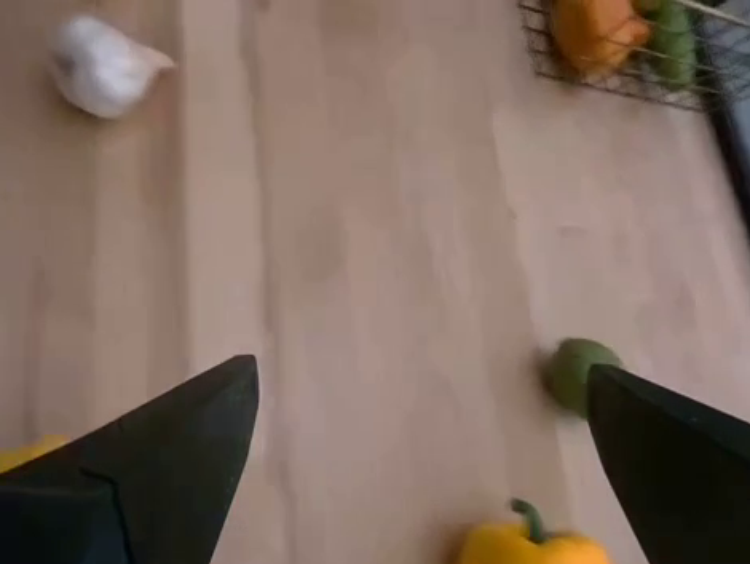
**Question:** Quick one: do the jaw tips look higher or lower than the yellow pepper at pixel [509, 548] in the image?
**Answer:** The jaw tips are higher in the image.

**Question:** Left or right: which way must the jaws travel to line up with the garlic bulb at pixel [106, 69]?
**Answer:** Hmm, left.

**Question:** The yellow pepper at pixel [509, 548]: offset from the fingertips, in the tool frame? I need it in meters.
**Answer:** Shift 0.055 m to the right, 0.161 m down and 0.105 m forward.

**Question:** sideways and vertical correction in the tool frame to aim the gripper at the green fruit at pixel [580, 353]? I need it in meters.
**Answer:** The alignment correction needed for the green fruit at pixel [580, 353] in gripper coordinates is 0.120 m to the right and 0.104 m down.

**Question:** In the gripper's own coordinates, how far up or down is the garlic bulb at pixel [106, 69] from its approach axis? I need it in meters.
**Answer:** The up/down offset of the garlic bulb at pixel [106, 69] from the tool axis, in the end effector's frame, is 0.069 m up.

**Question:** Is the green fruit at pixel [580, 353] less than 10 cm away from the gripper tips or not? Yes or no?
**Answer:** No

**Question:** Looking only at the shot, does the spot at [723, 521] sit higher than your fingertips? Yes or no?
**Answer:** No.

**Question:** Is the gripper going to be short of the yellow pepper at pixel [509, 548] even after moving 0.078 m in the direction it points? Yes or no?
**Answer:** Yes

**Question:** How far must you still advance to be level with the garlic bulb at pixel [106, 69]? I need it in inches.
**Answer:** 7.3 in in the pointing direction.

